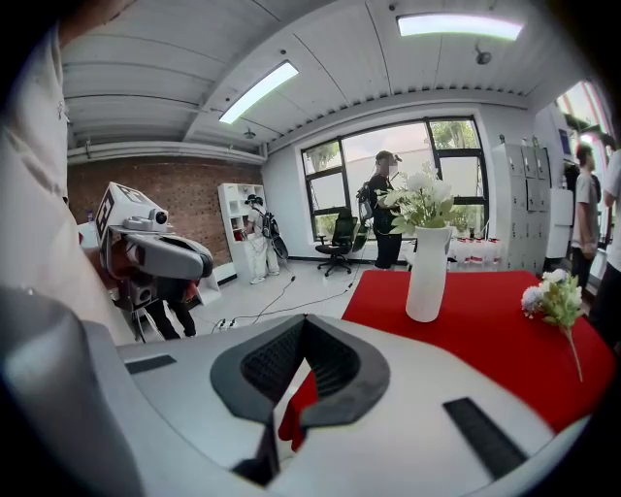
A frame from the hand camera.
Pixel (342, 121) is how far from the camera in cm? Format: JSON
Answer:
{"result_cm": 220}
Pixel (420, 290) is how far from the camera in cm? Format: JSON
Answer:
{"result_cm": 29}
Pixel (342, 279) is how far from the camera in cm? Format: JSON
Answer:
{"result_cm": 234}
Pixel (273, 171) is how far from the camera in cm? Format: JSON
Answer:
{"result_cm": 338}
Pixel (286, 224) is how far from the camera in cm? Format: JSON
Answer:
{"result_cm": 357}
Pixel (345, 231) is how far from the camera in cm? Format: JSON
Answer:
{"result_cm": 275}
